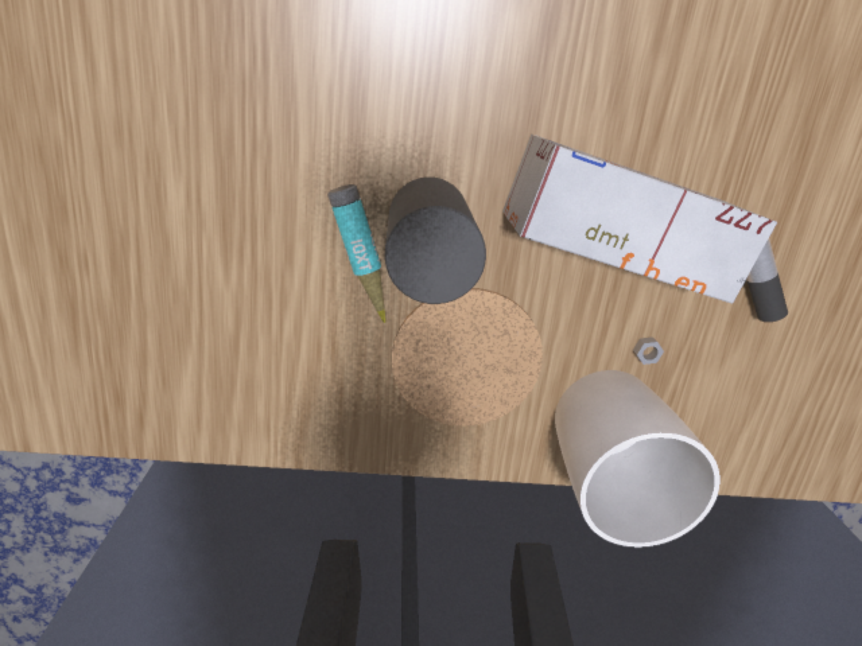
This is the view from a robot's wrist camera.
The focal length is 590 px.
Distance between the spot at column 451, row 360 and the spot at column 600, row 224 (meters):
0.14
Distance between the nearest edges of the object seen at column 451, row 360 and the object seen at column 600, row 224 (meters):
0.05
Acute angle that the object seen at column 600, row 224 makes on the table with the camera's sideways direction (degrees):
18
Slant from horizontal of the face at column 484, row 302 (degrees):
0
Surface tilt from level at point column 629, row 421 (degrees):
89
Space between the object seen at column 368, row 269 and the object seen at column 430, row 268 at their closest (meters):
0.01
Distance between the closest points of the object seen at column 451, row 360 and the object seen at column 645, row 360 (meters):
0.06
